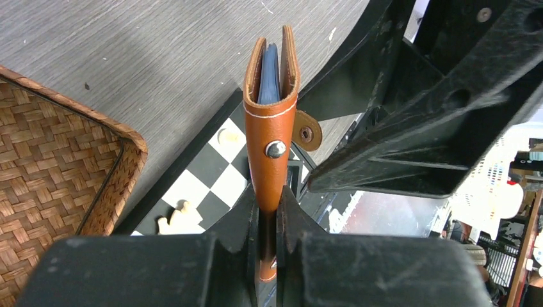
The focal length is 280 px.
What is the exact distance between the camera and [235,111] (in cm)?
30.3

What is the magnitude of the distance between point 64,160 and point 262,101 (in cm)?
23.2

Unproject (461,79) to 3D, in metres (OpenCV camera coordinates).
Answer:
(0.078, -0.031, 0.113)

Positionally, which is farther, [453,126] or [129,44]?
[129,44]

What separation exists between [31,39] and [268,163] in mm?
247

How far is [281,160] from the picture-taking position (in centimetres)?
9.3

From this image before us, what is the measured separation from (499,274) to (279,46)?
3.413 metres

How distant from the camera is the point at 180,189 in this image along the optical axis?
10.70 inches

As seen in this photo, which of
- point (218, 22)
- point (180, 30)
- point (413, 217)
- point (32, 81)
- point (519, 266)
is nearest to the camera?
point (32, 81)

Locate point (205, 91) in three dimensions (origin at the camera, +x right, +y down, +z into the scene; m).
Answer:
(-0.076, -0.072, 0.318)

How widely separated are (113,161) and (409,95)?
258 millimetres

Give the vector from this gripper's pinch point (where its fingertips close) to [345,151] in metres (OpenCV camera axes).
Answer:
(0.041, -0.020, -0.009)

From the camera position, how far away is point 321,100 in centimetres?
18.2

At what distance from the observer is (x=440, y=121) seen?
0.388 ft

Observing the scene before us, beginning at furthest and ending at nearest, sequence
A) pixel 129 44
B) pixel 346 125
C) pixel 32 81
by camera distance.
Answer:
pixel 346 125
pixel 129 44
pixel 32 81

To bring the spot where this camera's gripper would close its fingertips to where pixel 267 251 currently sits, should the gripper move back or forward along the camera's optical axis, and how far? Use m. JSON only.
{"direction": "back", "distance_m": 0.034}

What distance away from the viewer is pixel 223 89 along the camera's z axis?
0.332 metres

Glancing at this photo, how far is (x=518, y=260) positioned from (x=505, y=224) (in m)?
0.525

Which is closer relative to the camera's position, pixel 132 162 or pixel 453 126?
pixel 453 126

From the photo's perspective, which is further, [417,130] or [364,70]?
[364,70]

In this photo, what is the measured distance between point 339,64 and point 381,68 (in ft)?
0.107

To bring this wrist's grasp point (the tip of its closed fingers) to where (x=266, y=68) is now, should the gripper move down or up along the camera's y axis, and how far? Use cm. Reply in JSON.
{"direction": "up", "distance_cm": 5.0}

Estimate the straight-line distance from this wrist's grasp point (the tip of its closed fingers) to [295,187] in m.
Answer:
0.203

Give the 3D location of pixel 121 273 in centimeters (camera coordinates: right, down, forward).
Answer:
(-1.7, 1.4, 3.1)

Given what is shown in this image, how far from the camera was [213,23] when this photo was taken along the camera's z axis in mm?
315

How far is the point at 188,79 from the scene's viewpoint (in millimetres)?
303

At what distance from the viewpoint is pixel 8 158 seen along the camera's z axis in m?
0.216
